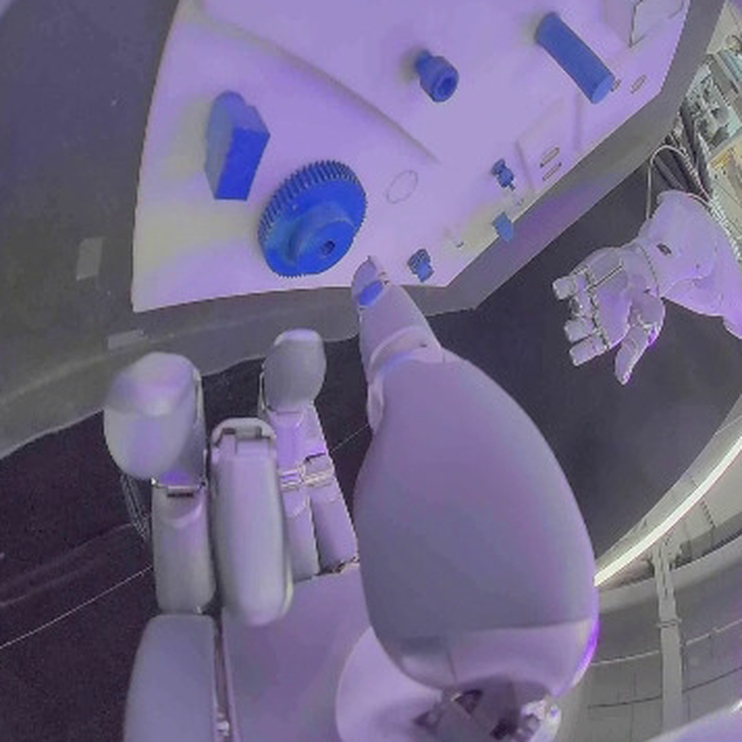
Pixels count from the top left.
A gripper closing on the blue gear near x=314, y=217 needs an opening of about 5.5 cm.
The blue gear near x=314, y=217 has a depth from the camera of 11.6 cm.
